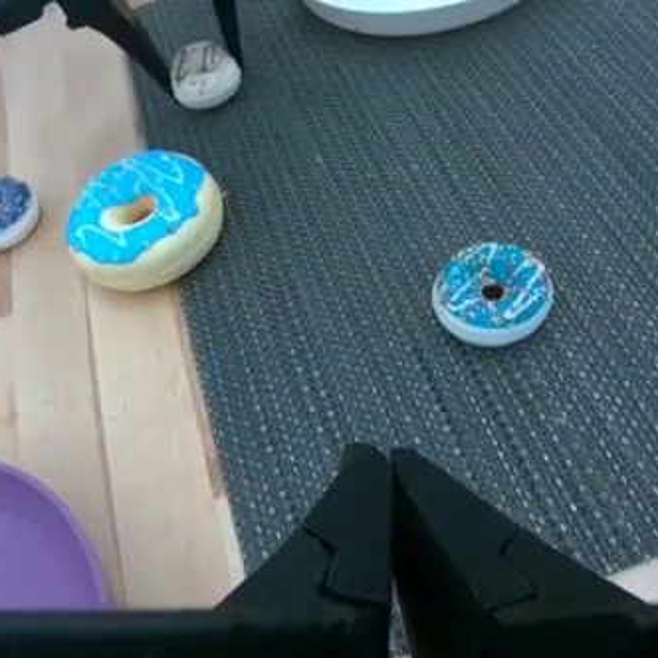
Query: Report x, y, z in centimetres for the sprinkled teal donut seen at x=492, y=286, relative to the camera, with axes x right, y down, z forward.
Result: (6.7, -3.2, 27.1)
